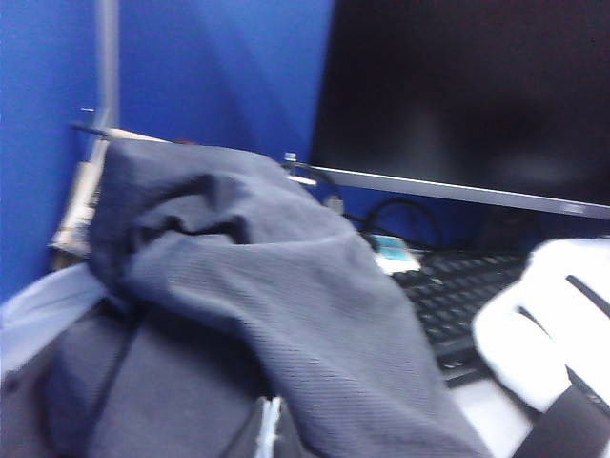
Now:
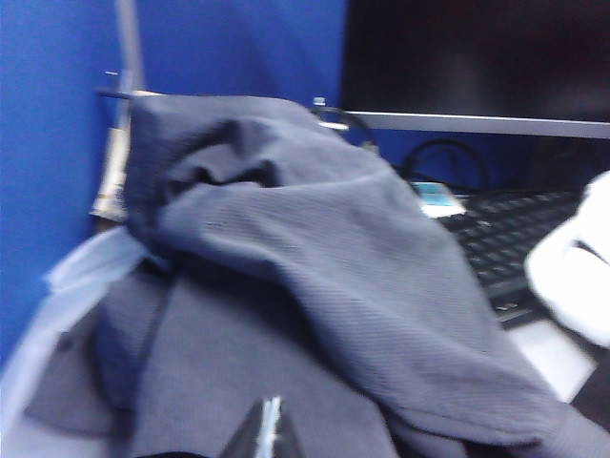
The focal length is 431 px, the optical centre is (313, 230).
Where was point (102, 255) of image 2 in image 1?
[58, 291]
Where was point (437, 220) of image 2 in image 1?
[393, 279]
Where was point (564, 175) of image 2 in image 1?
[511, 240]
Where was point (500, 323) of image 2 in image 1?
[446, 382]
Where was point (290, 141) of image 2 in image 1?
[261, 198]
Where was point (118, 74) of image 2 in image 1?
[94, 111]
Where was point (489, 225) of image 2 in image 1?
[441, 284]
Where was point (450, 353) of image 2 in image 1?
[398, 415]
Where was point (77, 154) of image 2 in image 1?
[44, 185]
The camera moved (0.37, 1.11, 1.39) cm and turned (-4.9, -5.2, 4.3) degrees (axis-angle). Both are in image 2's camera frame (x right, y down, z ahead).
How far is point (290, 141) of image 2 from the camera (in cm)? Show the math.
Match in image 1: (261, 198)
Lens distortion: small
Corrected for the turn = (261, 198) rotated by (4.9, 5.2, -4.3) degrees = (296, 164)
Disparity in y = 164 − 141 = 23 px
Pixels from centre = 164 − 230 = -66 px
Depth = (focal length × move down − pixels from centre × move ahead) / disparity = (431 × 1.11 − (-66) × 1.39) / 23 = (478.41 − (-91.74)) / 23 = 570.15 / 23 = 24.8 cm
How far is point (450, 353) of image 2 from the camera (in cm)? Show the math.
Match in image 1: (398, 415)
Lens distortion: small
Corrected for the turn = (398, 415) rotated by (4.9, 5.2, -4.3) degrees = (448, 368)
Disparity in y = 368 − 353 = 15 px
Pixels from centre = 368 − 230 = 138 px
Depth = (focal length × move down − pixels from centre × move ahead) / disparity = (431 × 1.11 − 138 × 1.39) / 15 = (478.41 − 191.82) / 15 = 286.59 / 15 = 19.1 cm
